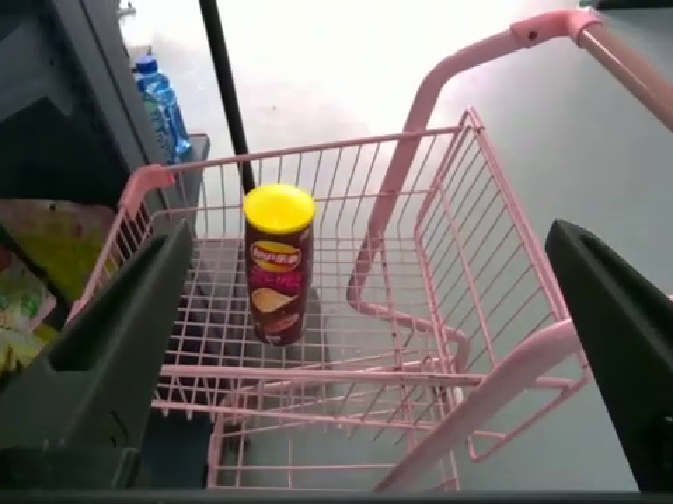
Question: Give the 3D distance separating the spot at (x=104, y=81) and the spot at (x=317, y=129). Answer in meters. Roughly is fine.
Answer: 1.4 metres.

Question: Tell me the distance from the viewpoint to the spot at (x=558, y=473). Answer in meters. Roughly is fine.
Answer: 1.0 metres.

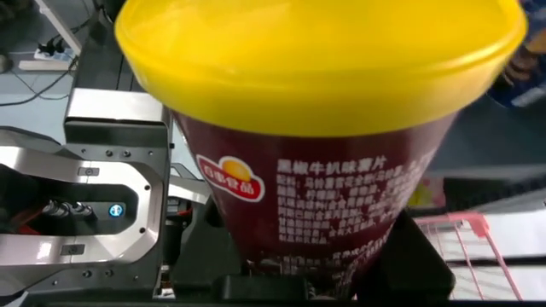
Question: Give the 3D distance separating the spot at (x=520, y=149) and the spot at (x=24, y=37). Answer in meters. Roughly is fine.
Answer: 2.0 metres.

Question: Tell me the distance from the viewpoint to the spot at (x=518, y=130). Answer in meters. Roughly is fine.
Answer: 0.4 metres.

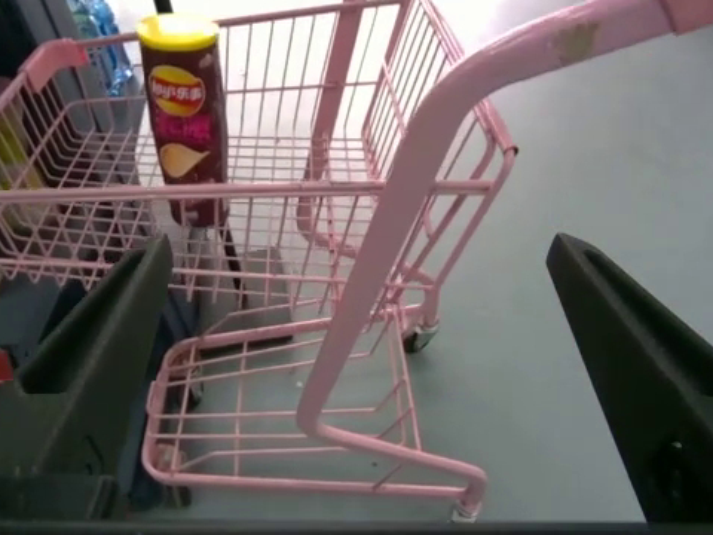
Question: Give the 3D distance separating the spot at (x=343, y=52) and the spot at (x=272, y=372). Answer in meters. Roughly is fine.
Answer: 0.6 metres.

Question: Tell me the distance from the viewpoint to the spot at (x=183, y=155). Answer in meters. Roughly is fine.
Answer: 0.4 metres.

